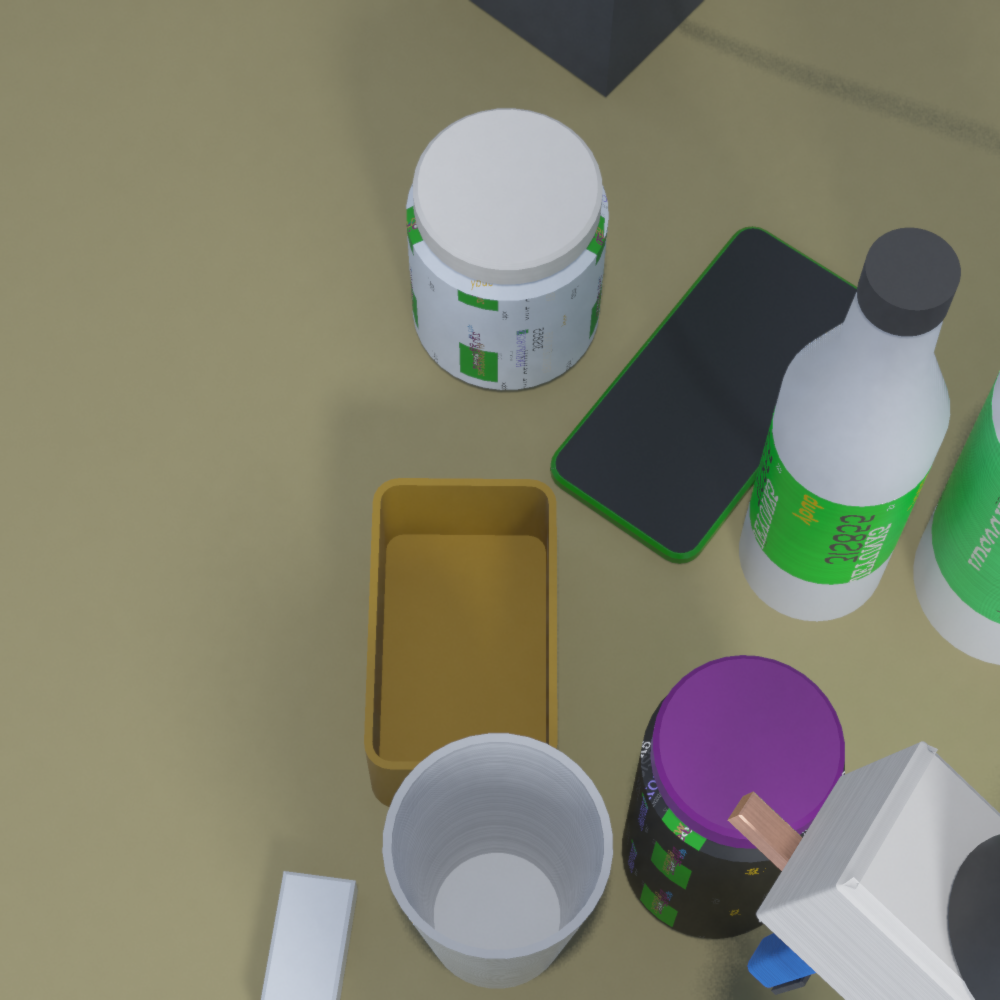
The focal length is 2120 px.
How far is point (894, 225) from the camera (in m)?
0.939
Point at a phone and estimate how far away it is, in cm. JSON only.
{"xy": [701, 397], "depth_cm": 89.5}
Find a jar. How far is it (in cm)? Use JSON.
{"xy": [704, 777], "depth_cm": 69.0}
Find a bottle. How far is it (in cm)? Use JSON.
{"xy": [853, 436], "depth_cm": 72.4}
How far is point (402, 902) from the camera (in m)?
0.705
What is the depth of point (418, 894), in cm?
77.0
